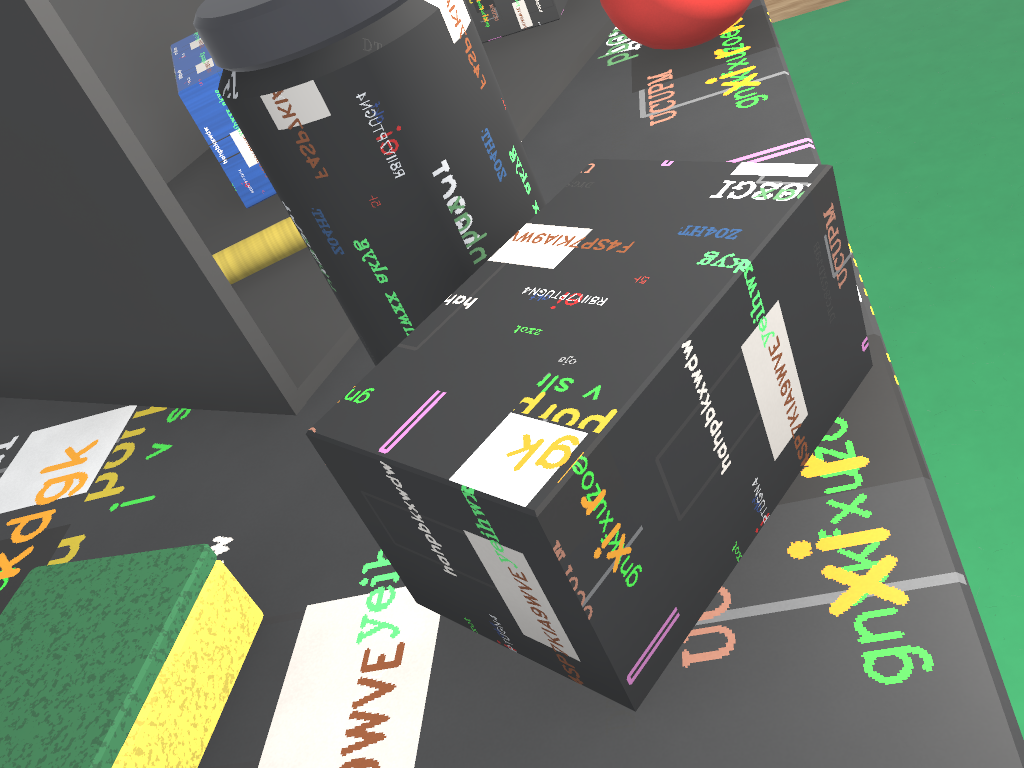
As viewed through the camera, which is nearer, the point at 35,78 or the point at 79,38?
the point at 35,78

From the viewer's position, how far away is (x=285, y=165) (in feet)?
0.893

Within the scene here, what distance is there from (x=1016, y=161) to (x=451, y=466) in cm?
202.7

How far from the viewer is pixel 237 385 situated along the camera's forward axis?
1.253 ft

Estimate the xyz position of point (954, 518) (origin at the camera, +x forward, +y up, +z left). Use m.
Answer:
(1.348, -0.182, -0.598)

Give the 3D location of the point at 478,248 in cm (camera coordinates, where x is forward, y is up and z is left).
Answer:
(28.6, 3.9, 1.0)

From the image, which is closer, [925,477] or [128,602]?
[925,477]

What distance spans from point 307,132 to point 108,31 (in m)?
0.420

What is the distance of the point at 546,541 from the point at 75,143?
8.83 inches

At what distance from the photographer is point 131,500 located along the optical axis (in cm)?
37.4

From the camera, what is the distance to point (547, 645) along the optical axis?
232 mm

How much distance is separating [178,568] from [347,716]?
0.063 meters

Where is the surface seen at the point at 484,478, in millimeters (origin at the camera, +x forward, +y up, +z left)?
(201, -19, 6)

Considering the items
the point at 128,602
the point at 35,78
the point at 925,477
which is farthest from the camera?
the point at 35,78

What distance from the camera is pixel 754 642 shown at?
0.228m

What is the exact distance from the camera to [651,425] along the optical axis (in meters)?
0.210

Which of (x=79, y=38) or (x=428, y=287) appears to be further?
(x=79, y=38)

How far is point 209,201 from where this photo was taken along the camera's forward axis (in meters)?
0.584

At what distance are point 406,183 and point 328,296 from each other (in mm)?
169

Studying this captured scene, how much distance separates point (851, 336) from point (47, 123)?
257 mm

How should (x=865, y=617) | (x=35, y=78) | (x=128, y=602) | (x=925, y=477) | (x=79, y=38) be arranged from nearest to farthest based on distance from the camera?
(x=865, y=617)
(x=925, y=477)
(x=128, y=602)
(x=35, y=78)
(x=79, y=38)

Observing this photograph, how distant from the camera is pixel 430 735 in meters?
0.241

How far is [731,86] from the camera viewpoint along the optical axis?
46.0cm
